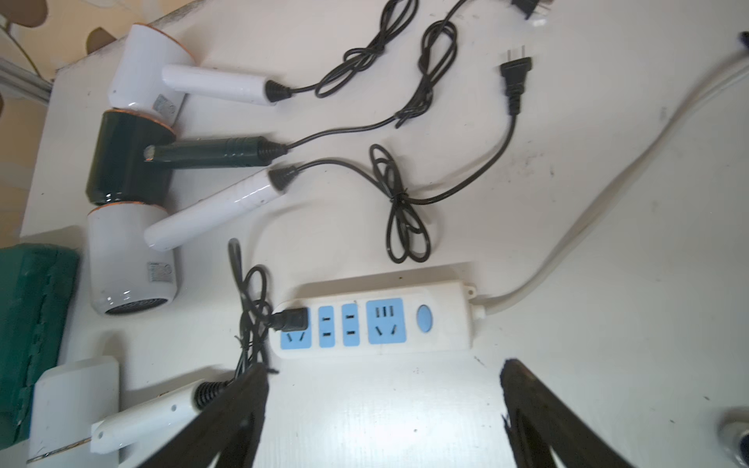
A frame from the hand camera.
Operator: Which side edge of the image does the black plug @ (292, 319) fail to be nearer to than the power strip, right or left?
A: left
B: right
Robot: B
Operator: Would a robot that believes the power strip is further right than the black plug in this view be mistaken?
A: no
B: yes
Robot: A
